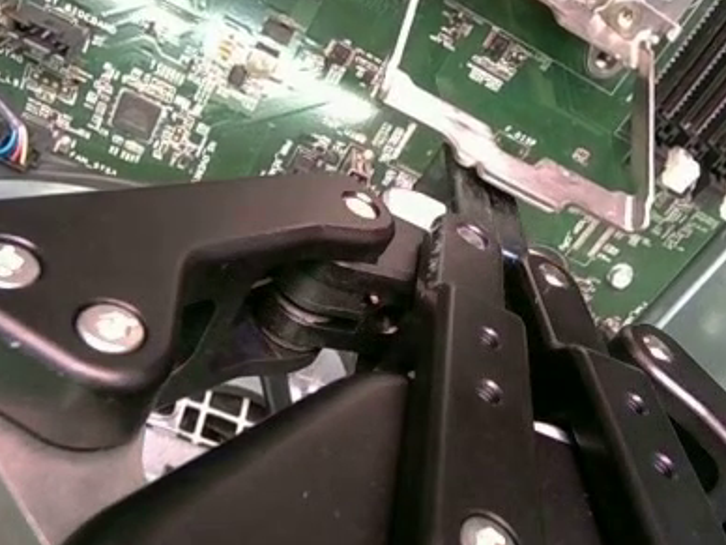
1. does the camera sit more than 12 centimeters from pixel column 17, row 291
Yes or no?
no
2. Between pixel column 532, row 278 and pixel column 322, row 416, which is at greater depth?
Pixel column 532, row 278, I'd say.
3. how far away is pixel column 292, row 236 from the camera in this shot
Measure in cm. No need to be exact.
Close to 10 centimeters.
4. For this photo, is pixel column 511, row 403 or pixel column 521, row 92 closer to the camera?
Pixel column 511, row 403 is closer.
